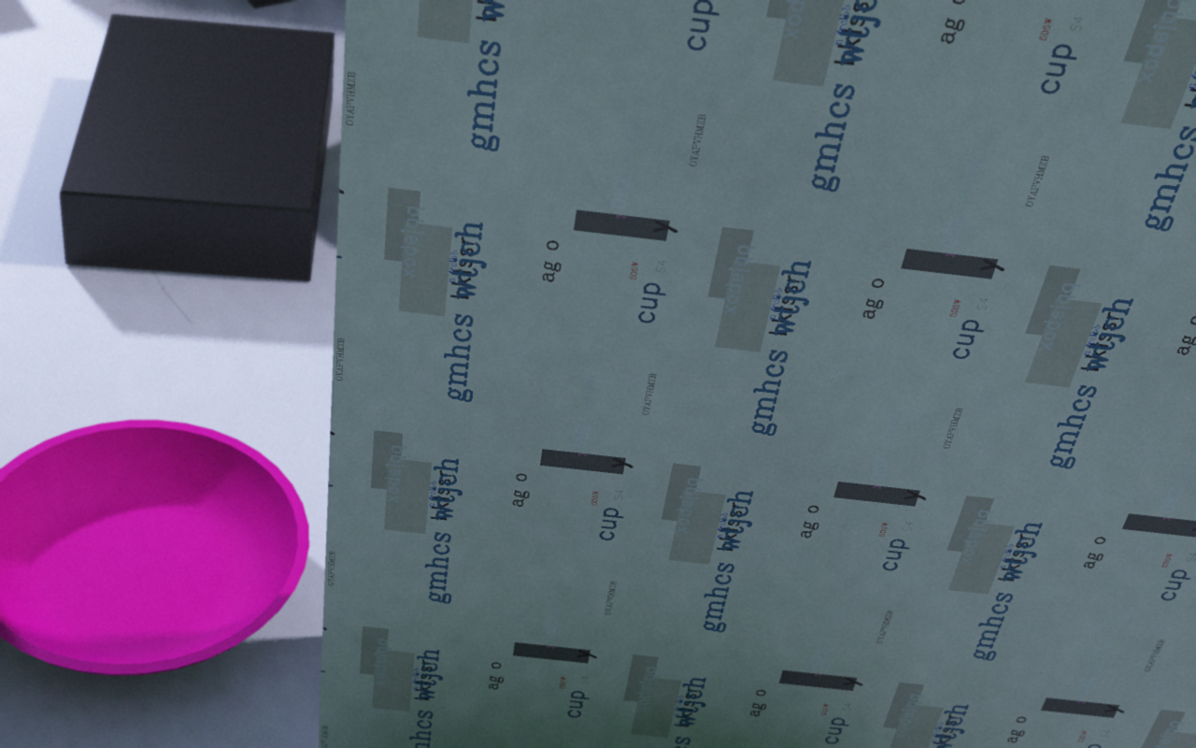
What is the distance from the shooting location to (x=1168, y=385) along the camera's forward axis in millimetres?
349

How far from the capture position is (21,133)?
2.051 ft

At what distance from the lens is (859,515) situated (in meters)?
0.374

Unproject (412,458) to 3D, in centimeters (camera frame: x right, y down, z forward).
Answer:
(-3.6, 1.7, 36.8)

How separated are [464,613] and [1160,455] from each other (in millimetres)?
145

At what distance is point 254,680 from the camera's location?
47.1 centimetres

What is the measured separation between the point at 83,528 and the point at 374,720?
11.8 cm

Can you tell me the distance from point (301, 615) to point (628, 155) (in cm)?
21.3

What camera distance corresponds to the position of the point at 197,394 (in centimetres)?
54.4

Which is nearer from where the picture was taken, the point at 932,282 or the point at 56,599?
the point at 932,282

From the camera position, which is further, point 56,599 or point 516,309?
point 56,599

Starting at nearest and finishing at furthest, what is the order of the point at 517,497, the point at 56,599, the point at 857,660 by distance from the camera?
1. the point at 517,497
2. the point at 857,660
3. the point at 56,599

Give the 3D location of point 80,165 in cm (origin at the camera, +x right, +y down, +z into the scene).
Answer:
(-15.6, -6.3, 57.0)

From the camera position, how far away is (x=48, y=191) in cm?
60.4

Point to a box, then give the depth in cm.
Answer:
(201, 150), 58.3 cm

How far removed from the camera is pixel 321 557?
0.503m

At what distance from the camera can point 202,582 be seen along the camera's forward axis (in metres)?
0.487

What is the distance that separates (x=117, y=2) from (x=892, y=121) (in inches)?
17.72
